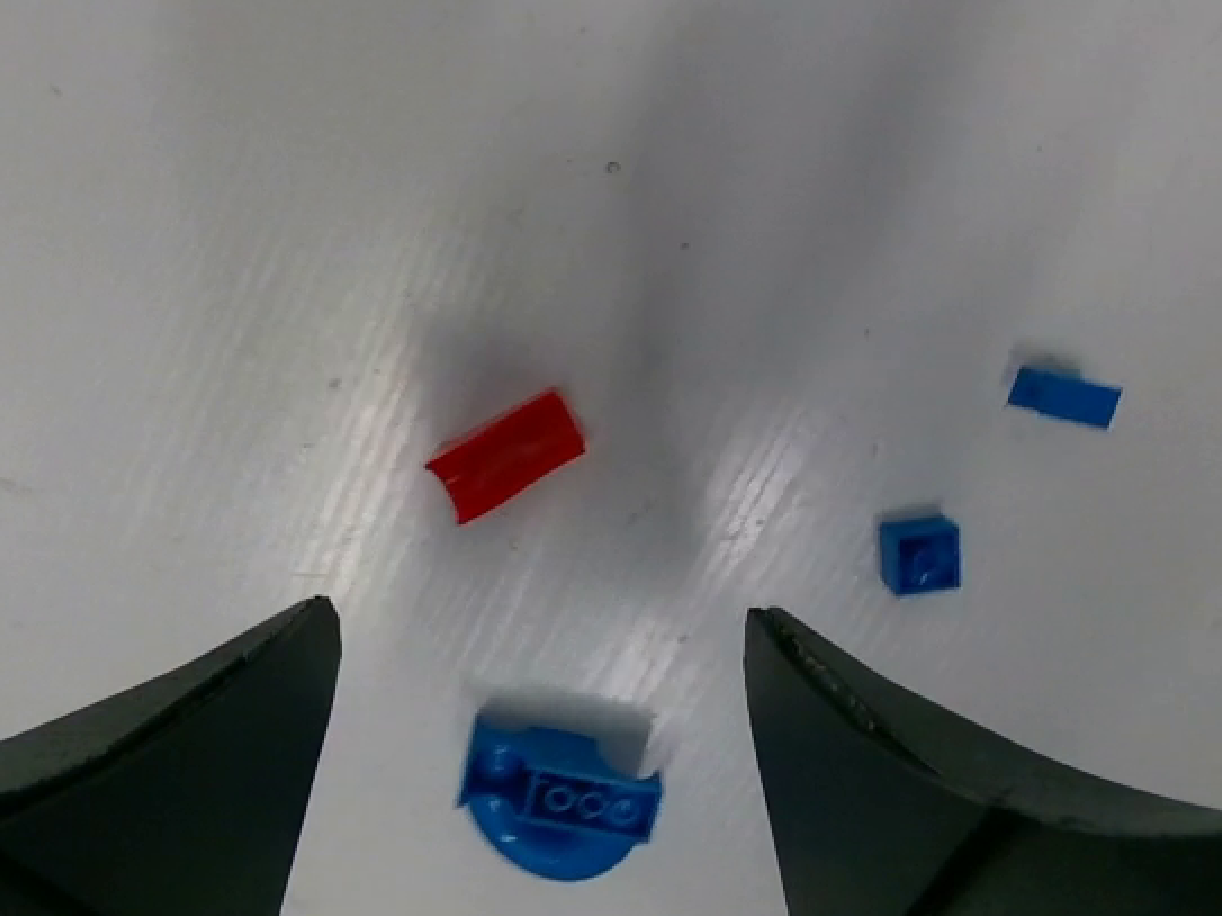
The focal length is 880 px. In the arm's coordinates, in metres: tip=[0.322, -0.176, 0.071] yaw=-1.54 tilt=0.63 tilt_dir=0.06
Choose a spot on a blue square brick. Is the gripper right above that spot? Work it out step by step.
Blue square brick: pixel (919, 552)
Spot straight below the gripper: (557, 526)
Gap right in the picture ≈ 0.084 m
Gap up in the picture ≈ -0.004 m
Picture right, in the arm's axes = (cos(yaw), sin(yaw)) = (cos(-1.54), sin(-1.54)) = (0.031, -1.000)
Picture up, in the arm's axes = (-sin(yaw), cos(yaw)) = (1.000, 0.031)
Move = gap right * picture right + gap up * picture up = 0.084 * (0.031, -1.000) + (-0.004) * (1.000, 0.031) = (-0.001, -0.084) m
New position = tip + move = (0.322, -0.176) + (-0.001, -0.084) = (0.321, -0.260) m
Length of the move = sqrt((-0.001)^2 + (-0.084)^2) = 0.084 m
Lined up (within 0.02 m)? 0.084 >= 0.02, so no
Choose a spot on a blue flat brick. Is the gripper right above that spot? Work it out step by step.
Blue flat brick: pixel (1065, 394)
Spot straight below the gripper: (557, 526)
Gap right in the picture ≈ 0.109 m
Gap up in the picture ≈ 0.034 m
Picture right, in the arm's axes = (cos(yaw), sin(yaw)) = (cos(-1.54), sin(-1.54)) = (0.031, -1.000)
Picture up, in the arm's axes = (-sin(yaw), cos(yaw)) = (1.000, 0.031)
Move = gap right * picture right + gap up * picture up = 0.109 * (0.031, -1.000) + 0.034 * (1.000, 0.031) = (0.037, -0.108) m
New position = tip + move = (0.322, -0.176) + (0.037, -0.108) = (0.359, -0.284) m
Length of the move = sqrt(0.037^2 + (-0.108)^2) = 0.114 m
Lined up (within 0.02 m)? 0.114 >= 0.02, so no
